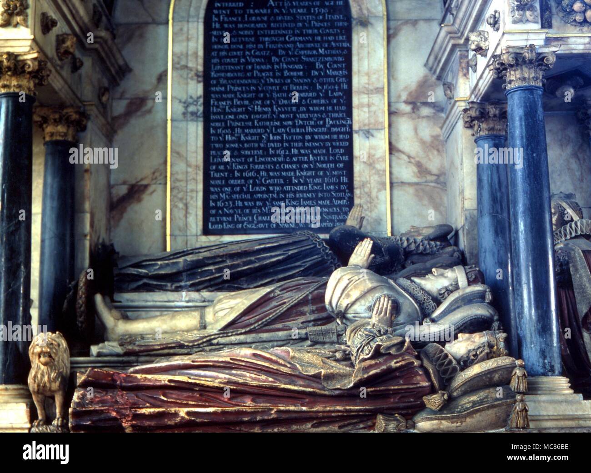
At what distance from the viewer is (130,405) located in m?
8.98

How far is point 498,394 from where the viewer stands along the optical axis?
8961 millimetres

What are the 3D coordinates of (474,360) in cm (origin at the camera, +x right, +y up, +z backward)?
(167, -117, -948)

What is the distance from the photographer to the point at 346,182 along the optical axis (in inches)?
489

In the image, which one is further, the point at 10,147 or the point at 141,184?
the point at 141,184

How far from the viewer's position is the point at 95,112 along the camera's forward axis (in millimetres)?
11805

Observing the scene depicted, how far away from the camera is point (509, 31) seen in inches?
395

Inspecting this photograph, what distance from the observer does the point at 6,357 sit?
9.54 meters

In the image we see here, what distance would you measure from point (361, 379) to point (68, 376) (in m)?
2.77

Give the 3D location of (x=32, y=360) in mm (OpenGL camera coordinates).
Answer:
(-2386, -1132, -9211)

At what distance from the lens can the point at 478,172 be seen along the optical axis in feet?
37.2

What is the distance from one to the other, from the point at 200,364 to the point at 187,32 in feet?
17.0

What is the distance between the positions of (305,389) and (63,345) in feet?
7.57

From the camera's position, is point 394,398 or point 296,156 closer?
point 394,398

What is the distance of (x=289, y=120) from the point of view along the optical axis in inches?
495

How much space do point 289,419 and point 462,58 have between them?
4.97m

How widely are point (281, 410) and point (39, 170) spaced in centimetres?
441

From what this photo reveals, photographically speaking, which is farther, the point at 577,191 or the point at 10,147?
the point at 577,191

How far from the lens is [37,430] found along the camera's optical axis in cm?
918

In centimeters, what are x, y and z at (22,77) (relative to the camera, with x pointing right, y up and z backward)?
(-271, 158, -1007)

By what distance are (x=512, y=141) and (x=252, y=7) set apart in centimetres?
437
